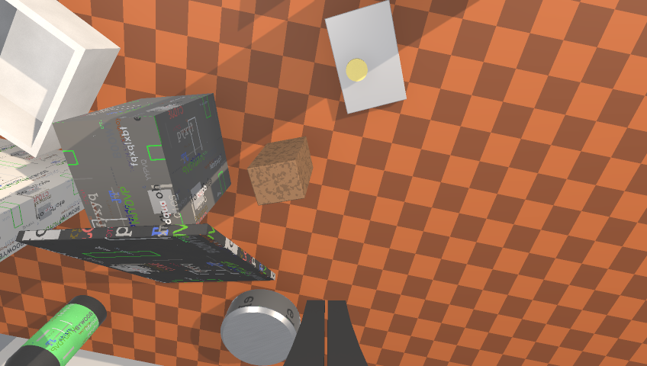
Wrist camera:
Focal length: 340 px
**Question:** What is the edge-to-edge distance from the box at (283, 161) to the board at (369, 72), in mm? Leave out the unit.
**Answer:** 44

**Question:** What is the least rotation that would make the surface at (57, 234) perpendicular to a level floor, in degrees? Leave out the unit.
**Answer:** 43

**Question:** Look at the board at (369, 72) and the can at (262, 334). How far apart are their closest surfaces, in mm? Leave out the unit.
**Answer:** 214

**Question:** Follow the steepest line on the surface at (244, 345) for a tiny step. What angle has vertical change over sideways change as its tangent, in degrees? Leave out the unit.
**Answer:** 0

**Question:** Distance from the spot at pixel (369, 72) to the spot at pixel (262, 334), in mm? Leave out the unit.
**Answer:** 287

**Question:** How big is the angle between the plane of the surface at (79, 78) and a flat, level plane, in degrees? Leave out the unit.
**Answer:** 90

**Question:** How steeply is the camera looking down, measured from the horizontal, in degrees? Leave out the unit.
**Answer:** 67

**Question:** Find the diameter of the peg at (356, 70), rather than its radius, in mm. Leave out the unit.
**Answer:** 17

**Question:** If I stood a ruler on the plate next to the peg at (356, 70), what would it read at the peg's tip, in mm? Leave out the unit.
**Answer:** 8

